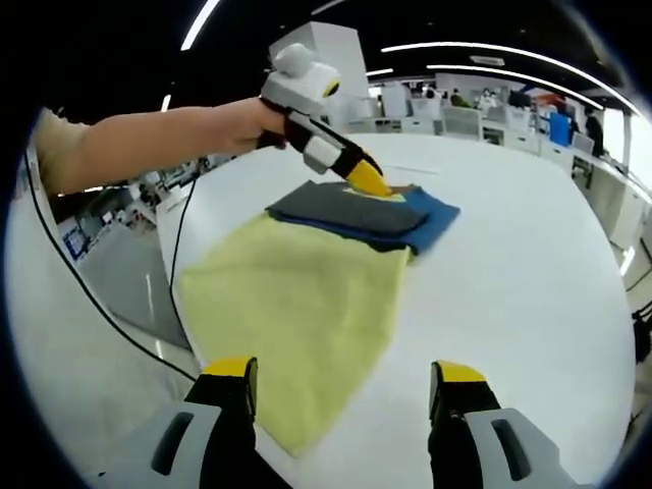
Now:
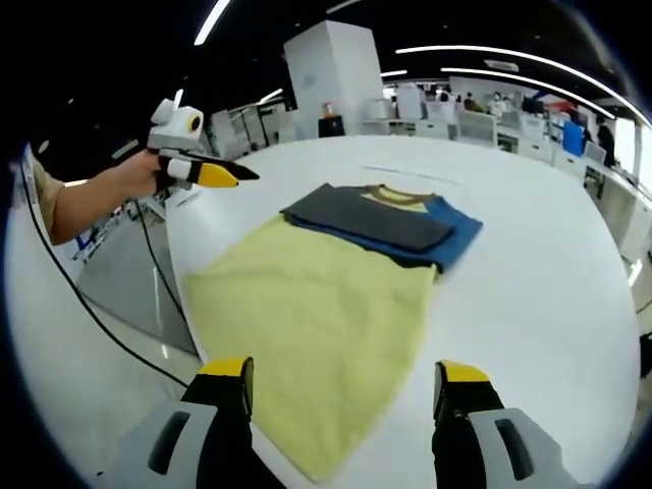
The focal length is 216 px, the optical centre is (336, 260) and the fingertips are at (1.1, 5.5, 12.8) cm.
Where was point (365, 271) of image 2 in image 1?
[343, 257]
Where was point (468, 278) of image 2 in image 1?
[443, 259]
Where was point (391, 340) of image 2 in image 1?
[366, 319]
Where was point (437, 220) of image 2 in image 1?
[413, 208]
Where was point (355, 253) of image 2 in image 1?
[334, 241]
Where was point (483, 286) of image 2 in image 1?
[458, 266]
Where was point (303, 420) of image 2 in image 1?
[284, 398]
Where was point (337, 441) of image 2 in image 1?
[315, 416]
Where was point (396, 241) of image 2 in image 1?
[373, 229]
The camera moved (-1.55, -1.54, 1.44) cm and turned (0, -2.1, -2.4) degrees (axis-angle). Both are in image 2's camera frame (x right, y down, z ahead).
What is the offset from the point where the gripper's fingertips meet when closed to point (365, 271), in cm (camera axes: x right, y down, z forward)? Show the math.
Same point in image 1: (343, 257)
Lens distortion: small
With the camera's turn undone = (343, 257) rotated by (0, 2.1, 2.4) degrees = (351, 257)
Shift in x = 351 - 365 = -14 px
Pixels from centre = 351 - 336 = 15 px
Depth = (focal length * move right - pixels from centre * move ahead) / shift = (216 * (-1.55) - 15 * 1.44) / (-14) = (-334.8 - 21.6) / (-14) = -356.4 / (-14) = 25.5 cm
Right of the camera = (x - centre x) * depth / focal length = (365 - 336) * 25.5 / 216 = 3.4 cm
Down from the camera = (y - centre y) * depth / focal length = (271 - 260) * 25.5 / 216 = 1.3 cm
From the fingertips = (right, down, depth) - fingertips = (3.4, 1.3, 25.5) - (1.1, 5.5, 12.8) = (2.3, -4.2, 12.7) cm
Would the fingertips close on that exact spot? no
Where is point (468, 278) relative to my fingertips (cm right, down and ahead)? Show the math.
Same point in image 1: (443, 259)
Lens distortion: too large to triangulate
Estimated depth ≈ 21.2 cm
Right of the camera ≈ 14.9 cm
Down from the camera ≈ 2.0 cm
From the fingertips = (right, down, depth) - fingertips = (14.9, 2.0, 21.2) - (1.1, 5.5, 12.8) = (13.8, -3.5, 8.4) cm
Would the fingertips close on that exact spot? no
